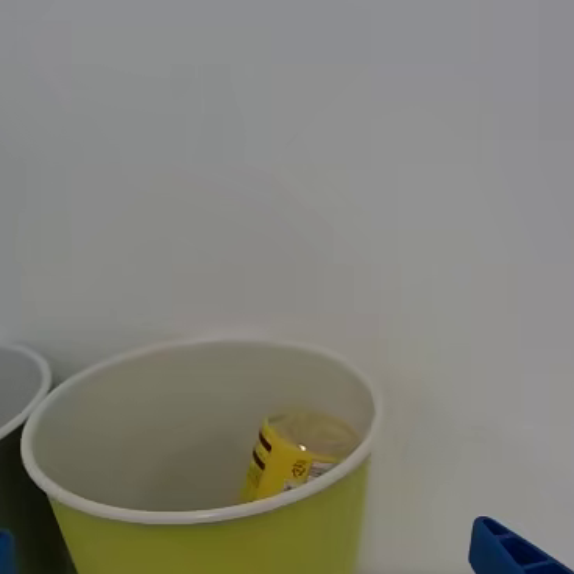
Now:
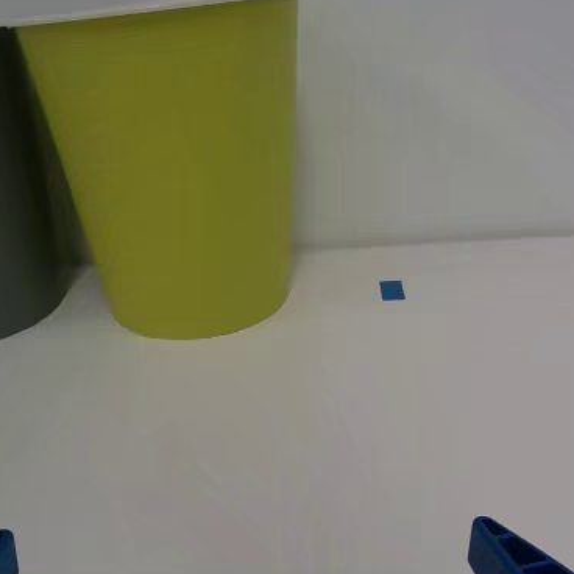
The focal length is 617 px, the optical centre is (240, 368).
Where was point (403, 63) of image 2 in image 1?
[487, 417]
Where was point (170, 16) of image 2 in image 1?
[224, 525]
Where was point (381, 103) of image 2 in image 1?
[458, 452]
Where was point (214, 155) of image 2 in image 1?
out of view
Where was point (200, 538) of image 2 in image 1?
out of view
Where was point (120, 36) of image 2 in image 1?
[160, 540]
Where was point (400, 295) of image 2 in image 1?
out of view
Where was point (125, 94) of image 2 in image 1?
out of view
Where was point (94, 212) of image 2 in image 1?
out of view
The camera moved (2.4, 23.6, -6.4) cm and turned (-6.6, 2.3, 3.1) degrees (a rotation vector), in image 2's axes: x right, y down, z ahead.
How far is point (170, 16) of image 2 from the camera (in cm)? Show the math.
In image 1: (224, 525)
Lens distortion: small
With the camera's turn undone = (224, 525) rotated by (6.6, -2.3, -3.1) degrees = (206, 453)
Parallax in y = 453 - 16 = 437 px
Pixels from centre = 453 - 368 = 85 px
Depth = (focal length × move down - pixels from centre × move ahead) / parallax = (617 × 23.6 - 85 × (-6.4)) / 437 = (14561.2 - (-544)) / 437 = 15105.2 / 437 = 34.6 cm
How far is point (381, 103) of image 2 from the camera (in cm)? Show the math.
In image 1: (458, 452)
Lens distortion: small
With the camera's turn undone = (458, 452) rotated by (6.6, -2.3, -3.1) degrees = (431, 369)
Parallax in y = 369 - 103 = 266 px
Pixels from centre = 369 - 368 = 1 px
Depth = (focal length × move down - pixels from centre × move ahead) / parallax = (617 × 23.6 - 1 × (-6.4)) / 266 = (14561.2 - (-6.4)) / 266 = 14567.6 / 266 = 54.8 cm
